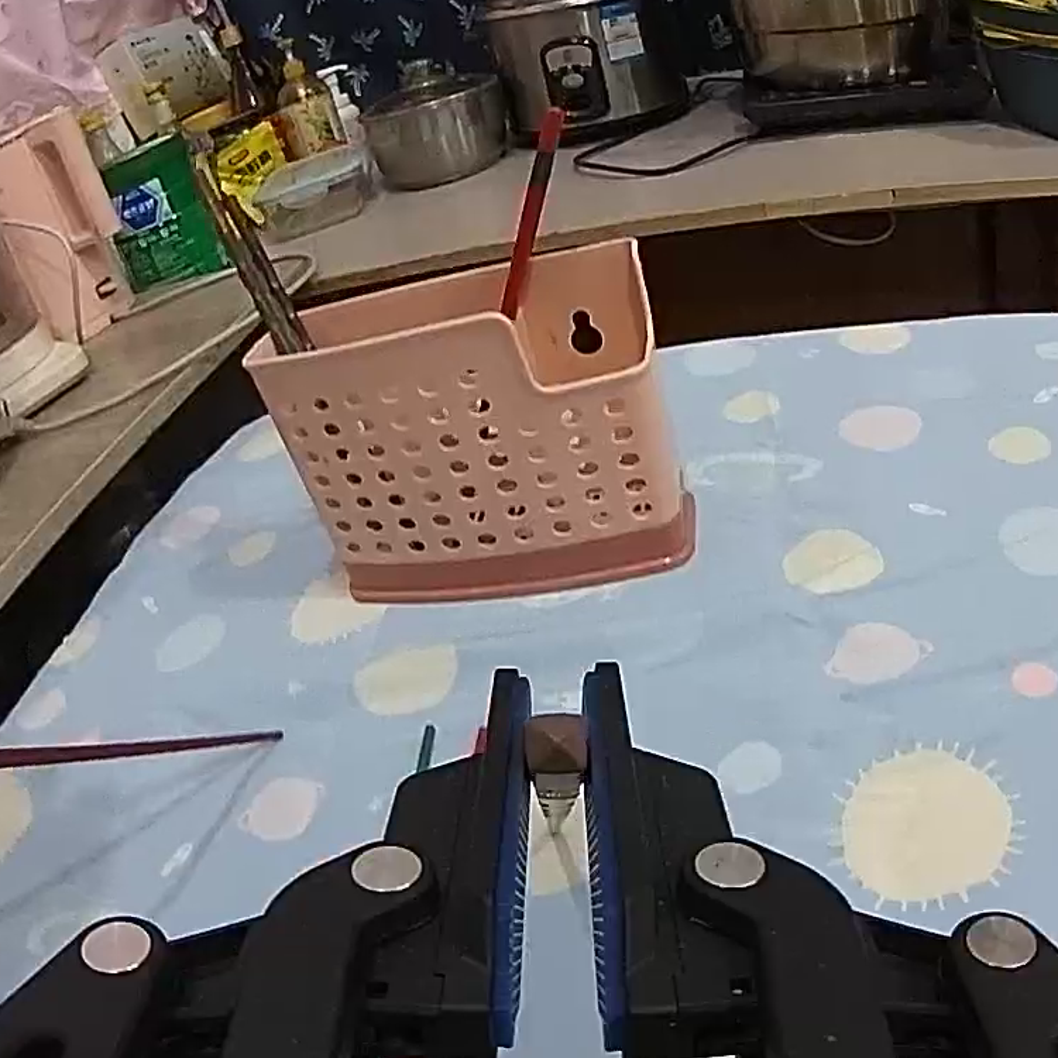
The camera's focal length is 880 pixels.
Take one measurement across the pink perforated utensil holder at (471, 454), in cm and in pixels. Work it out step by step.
Physical span ~ 16.0 cm
Opposite edges: (435, 278), (503, 596)
Span in the image = sqrt((503 - 435)**2 + (596 - 278)**2) = 325 px
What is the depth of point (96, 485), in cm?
55.7
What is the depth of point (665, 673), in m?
0.361
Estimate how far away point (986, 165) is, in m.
0.699
